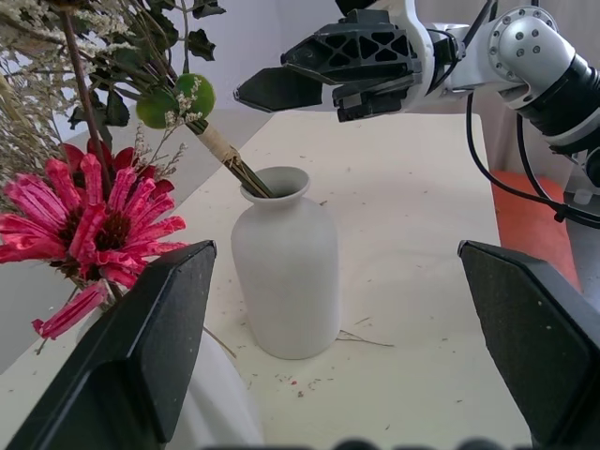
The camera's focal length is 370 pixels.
In terms of depth, which comes first from the camera: pixel column 358, row 325 or pixel column 550, row 317?
Answer:
Pixel column 550, row 317
In terms of depth, which comes first from the camera: pixel column 60, row 245 or pixel column 255, row 231?
Answer:
Pixel column 60, row 245
In terms of depth, which comes first from the camera: pixel column 556, row 362 or pixel column 27, row 236?
Answer:
Pixel column 556, row 362
From this vantage point, how far off is pixel column 4, row 379?
Answer:
0.297 metres
Estimate, in the real 3D scene, the distance from pixel column 4, row 379 to pixel column 556, row 362.
Answer:
0.382 metres
